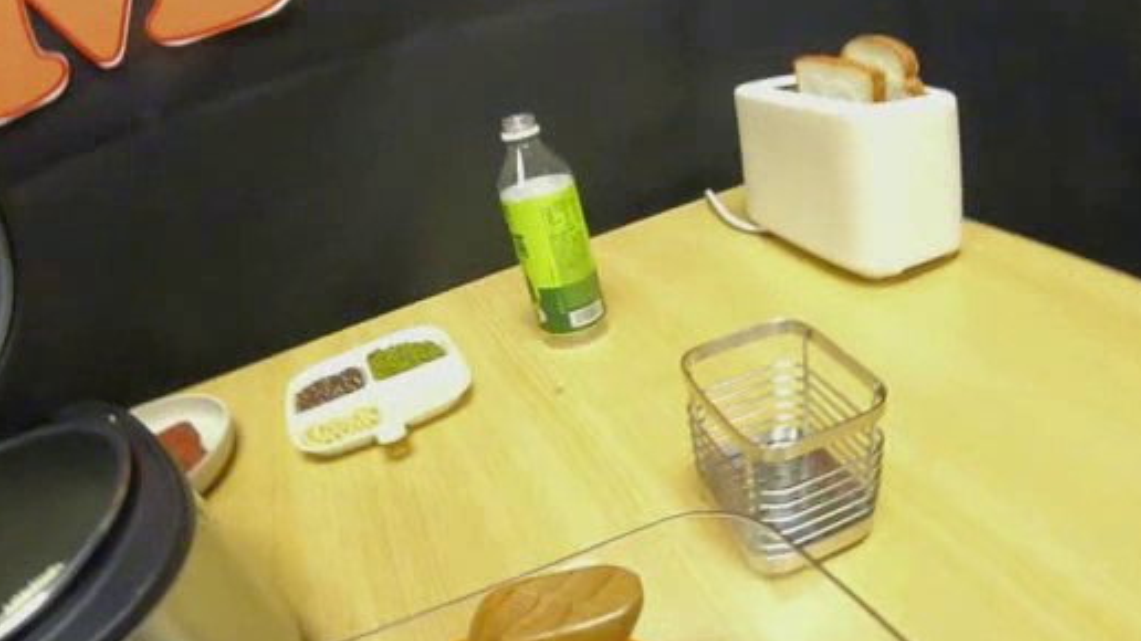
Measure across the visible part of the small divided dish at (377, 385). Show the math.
Actual size ≈ 17.2 cm
Opposite edges: (289, 431), (464, 356)
Apparent size = √((464 − 289)² + (431 − 356)²) = 190 px
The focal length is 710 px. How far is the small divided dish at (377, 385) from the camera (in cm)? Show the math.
Distance = focal length × actual size ÷ apparent size = 710 × 17.2 ÷ 190 = 64.3 cm
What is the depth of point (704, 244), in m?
0.74
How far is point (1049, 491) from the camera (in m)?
0.29
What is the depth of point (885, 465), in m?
0.36
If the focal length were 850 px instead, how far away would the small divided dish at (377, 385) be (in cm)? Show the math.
Distance = focal length × actual size ÷ apparent size = 850 × 17.2 ÷ 190 = 76.9 cm
